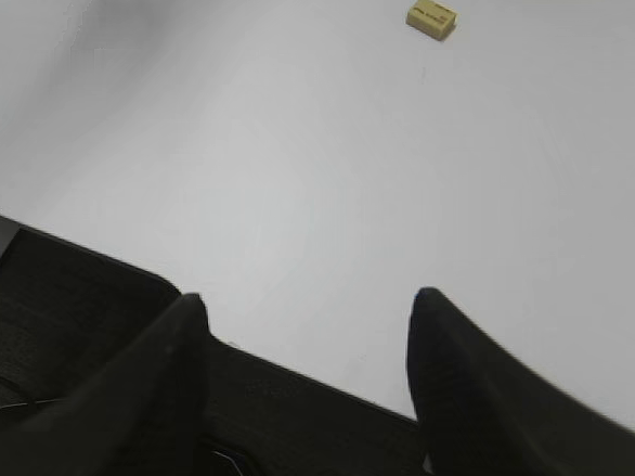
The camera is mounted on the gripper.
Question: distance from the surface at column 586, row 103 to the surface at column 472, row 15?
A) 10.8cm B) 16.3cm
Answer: A

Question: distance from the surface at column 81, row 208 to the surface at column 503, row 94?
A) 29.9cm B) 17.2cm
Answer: A

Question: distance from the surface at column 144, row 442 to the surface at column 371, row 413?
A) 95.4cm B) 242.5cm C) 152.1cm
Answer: A

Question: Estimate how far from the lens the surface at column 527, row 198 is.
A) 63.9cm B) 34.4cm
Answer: B

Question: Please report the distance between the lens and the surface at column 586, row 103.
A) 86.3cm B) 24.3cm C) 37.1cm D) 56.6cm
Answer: C

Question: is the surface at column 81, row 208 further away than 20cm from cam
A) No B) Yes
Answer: B

